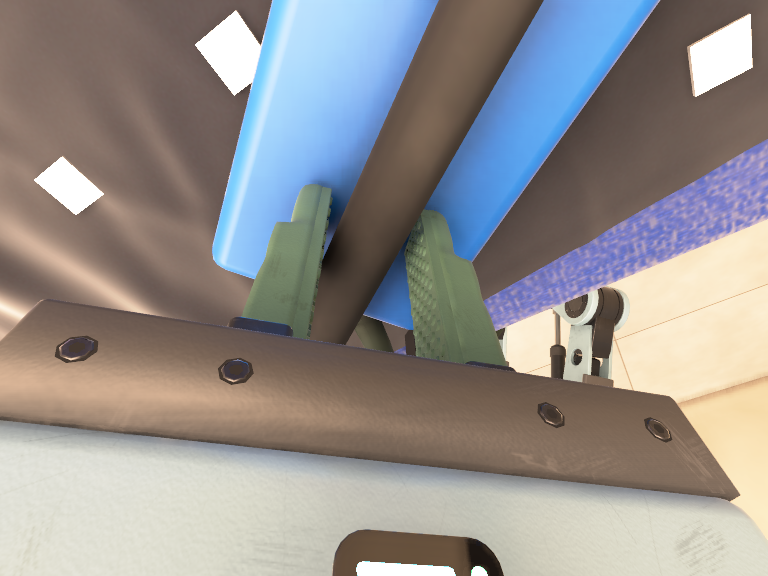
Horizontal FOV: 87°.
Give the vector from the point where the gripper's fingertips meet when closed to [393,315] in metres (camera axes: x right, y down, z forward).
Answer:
(0.009, 0.037, 0.029)

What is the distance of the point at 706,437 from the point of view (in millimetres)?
1625

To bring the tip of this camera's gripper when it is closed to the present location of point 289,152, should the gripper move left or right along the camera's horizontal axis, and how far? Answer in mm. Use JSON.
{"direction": "left", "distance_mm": 26}

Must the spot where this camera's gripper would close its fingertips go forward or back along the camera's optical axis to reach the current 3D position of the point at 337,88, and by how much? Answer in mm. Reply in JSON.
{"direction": "back", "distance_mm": 28}

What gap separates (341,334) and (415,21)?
0.10 m

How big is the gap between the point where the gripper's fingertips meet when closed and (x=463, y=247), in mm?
38

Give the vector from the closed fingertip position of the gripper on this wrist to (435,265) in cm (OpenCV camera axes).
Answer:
(2.0, 1.8, -3.1)

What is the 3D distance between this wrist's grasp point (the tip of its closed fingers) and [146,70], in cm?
13.1

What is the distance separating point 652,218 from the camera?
23.9 centimetres

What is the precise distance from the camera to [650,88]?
0.19m

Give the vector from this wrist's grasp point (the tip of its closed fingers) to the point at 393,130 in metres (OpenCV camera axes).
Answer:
(0.007, -0.016, -0.046)

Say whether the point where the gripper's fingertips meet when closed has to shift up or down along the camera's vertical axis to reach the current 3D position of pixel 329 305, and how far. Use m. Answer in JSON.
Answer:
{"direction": "down", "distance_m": 0.030}

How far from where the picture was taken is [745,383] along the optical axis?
168.1cm

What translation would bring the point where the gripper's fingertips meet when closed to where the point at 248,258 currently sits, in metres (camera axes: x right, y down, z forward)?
(-0.048, 0.013, 0.009)

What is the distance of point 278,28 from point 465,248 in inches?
3.75

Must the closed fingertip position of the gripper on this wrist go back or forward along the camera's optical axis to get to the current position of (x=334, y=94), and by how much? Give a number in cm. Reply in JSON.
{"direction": "back", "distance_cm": 2.7}

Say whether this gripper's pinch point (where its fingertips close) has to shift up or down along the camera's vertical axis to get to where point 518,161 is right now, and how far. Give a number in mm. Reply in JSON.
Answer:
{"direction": "up", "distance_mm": 18}

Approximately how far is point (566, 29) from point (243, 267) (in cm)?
13.4

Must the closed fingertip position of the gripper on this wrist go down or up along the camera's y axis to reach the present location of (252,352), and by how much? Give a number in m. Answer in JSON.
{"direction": "down", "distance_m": 0.034}

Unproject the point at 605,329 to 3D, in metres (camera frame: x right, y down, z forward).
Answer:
(0.430, 0.080, 0.789)
